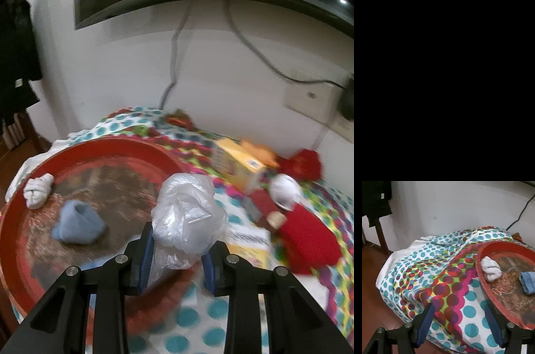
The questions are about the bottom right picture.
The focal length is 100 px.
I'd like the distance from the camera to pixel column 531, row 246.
Around 388 mm.
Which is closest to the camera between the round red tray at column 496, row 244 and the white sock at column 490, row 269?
The white sock.
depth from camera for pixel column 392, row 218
Around 837 mm.
